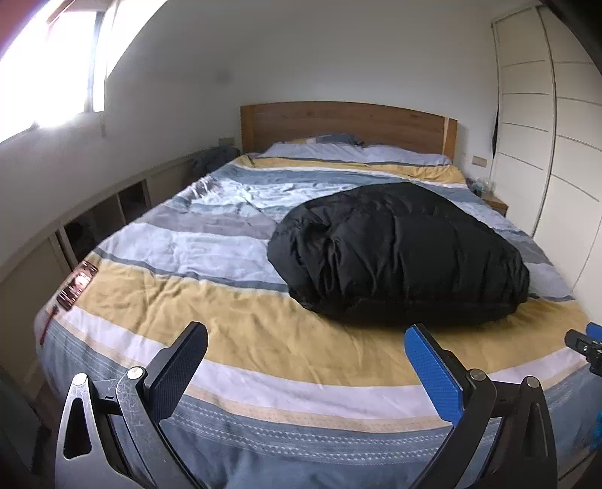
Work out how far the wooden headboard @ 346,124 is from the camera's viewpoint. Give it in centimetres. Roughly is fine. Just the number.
166
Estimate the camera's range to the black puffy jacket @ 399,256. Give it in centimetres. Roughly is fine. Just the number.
34
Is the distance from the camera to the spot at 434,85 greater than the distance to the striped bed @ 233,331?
yes
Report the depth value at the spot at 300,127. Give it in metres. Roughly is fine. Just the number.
1.73
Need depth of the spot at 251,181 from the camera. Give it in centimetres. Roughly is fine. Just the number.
118
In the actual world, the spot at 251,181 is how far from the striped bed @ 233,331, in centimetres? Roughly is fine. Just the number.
98
